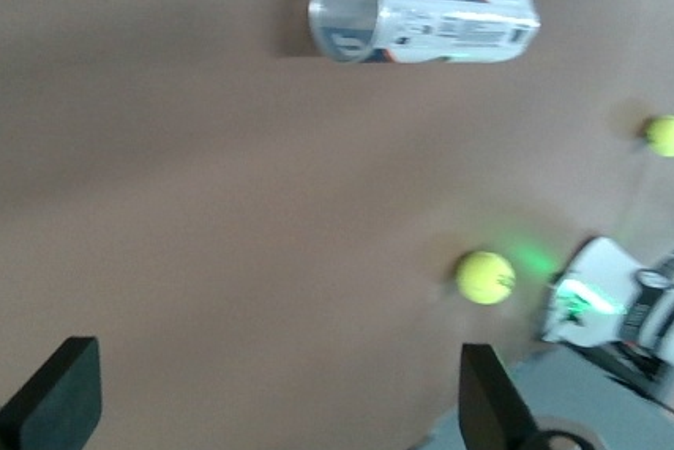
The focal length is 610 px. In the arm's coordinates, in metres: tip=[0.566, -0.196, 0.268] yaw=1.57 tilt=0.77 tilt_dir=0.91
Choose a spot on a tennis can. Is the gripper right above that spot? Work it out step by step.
Tennis can: at (420, 13)
Going straight down, the gripper lands at: (13, 70)
Offset right in the picture ≈ 0.268 m
Offset up in the picture ≈ -0.008 m (as if seen from straight overhead; perspective puts the point's pixel above the landing spot)
Picture right, in the arm's axes = (cos(yaw), sin(yaw)) = (cos(1.57), sin(1.57)) = (0.001, 1.000)
Picture up, in the arm's axes = (-sin(yaw), cos(yaw)) = (-1.000, 0.001)
Move = offset right × picture right + offset up × picture up = 0.268 × (0.001, 1.000) + (-0.008) × (-1.000, 0.001) = (0.008, 0.268) m
Goal = tip + move = (0.566, -0.196) + (0.008, 0.268) = (0.574, 0.072) m
Length of the move = √(0.008² + 0.268²) = 0.268 m
Lined up (within 0.02 m)? 0.268 ≥ 0.02, so no
